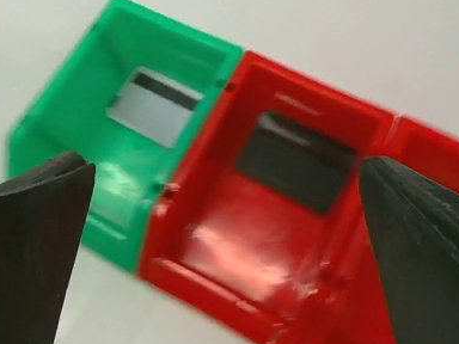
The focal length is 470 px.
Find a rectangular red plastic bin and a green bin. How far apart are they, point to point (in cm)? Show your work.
Rectangular red plastic bin: at (237, 249), depth ≈ 36.5 cm
Green bin: at (128, 102), depth ≈ 41.8 cm
Offset across the image ≈ 15.0 cm
Depth offset = 41.8 - 36.5 = 5.3 cm
Straight-line distance = √(offset across the image² + depth offset²) = √(15.0² + 5.3²) = 15.9 cm
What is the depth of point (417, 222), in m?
0.10
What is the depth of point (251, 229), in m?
0.37
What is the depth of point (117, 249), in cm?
33.4
